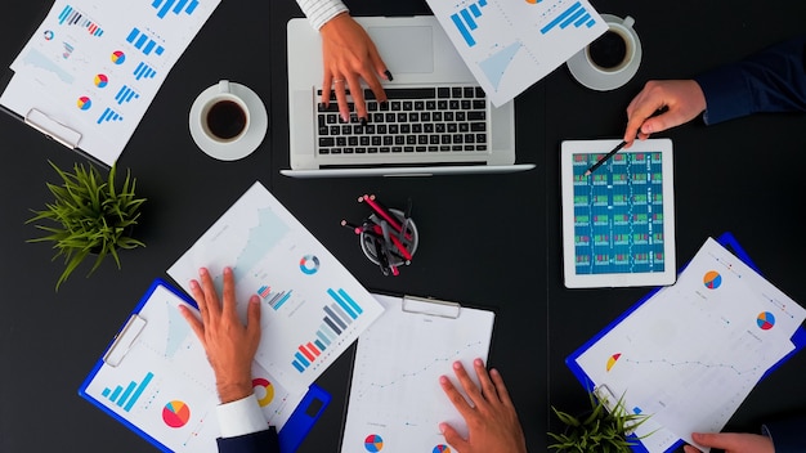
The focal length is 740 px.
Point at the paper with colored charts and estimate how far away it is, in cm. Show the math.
Pixel: (283, 286)
Edge pixels: (222, 216), (340, 353)
Apparent span = √((340 − 222)² + (353 − 216)²) = 181 px
Physical span ≈ 30.1 cm
Depth = focal length × physical span / apparent span = 740 × 30.1 / 181 = 123.1 cm
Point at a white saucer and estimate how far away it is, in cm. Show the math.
Pixel: (250, 133)
Edge pixels: (193, 138), (267, 113)
Apparent span = √((267 − 193)² + (138 − 113)²) = 78 px
Physical span ≈ 12.7 cm
Depth = focal length × physical span / apparent span = 740 × 12.7 / 78 = 120.5 cm
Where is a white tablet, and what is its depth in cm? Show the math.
Pixel: (618, 214)
Edge pixels: (616, 140), (619, 286)
Apparent span = √((619 − 616)² + (286 − 140)²) = 146 px
Physical span ≈ 24.3 cm
Depth = focal length × physical span / apparent span = 740 × 24.3 / 146 = 123.2 cm
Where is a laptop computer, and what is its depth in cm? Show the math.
Pixel: (412, 75)
Edge pixels: (289, 95), (513, 126)
Apparent span = √((513 − 289)² + (126 − 95)²) = 226 px
Physical span ≈ 36.5 cm
Depth = focal length × physical span / apparent span = 740 × 36.5 / 226 = 119.5 cm
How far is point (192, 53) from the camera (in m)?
1.219
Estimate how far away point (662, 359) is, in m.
1.240
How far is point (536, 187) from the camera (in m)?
1.234
